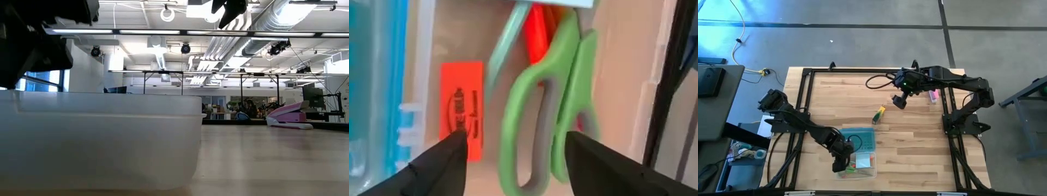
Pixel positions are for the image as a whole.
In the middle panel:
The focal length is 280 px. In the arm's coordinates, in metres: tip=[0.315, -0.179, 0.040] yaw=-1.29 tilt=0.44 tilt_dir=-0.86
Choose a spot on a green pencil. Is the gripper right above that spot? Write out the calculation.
Green pencil: at (507, 45)
Going straight down, the gripper lands at: (475, 114)
Offset right in the image ≈ 0.011 m
Offset up in the image ≈ 0.039 m
Image right, in the arm's axes = (cos(yaw), sin(yaw)) = (cos(-1.29), sin(-1.29)) = (0.277, -0.961)
Image up, in the arm's axes = (-sin(yaw), cos(yaw)) = (0.961, 0.277)
Move = offset right × image right + offset up × image up = 0.011 × (0.277, -0.961) + 0.039 × (0.961, 0.277) = (0.041, 0.000) m
Target = tip + move = (0.315, -0.179) + (0.041, 0.000) = (0.356, -0.179) m
Length of the move = √(0.041² + 0.000²) = 0.041 m
Lined up (within 0.02 m)? 0.041 ≥ 0.02, so no
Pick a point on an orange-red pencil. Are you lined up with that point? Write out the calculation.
Orange-red pencil: at (537, 25)
Going straight down, the gripper lands at: (475, 114)
Offset right in the image ≈ 0.028 m
Offset up in the image ≈ 0.049 m
Image right, in the arm's axes = (cos(yaw), sin(yaw)) = (cos(-1.29), sin(-1.29)) = (0.277, -0.961)
Image up, in the arm's axes = (-sin(yaw), cos(yaw)) = (0.961, 0.277)
Move = offset right × image right + offset up × image up = 0.028 × (0.277, -0.961) + 0.049 × (0.961, 0.277) = (0.055, -0.013) m
Target = tip + move = (0.315, -0.179) + (0.055, -0.013) = (0.370, -0.192) m
Length of the move = √(0.055² + (-0.013)²) = 0.057 m
Lined up (within 0.02 m)? 0.057 ≥ 0.02, so no
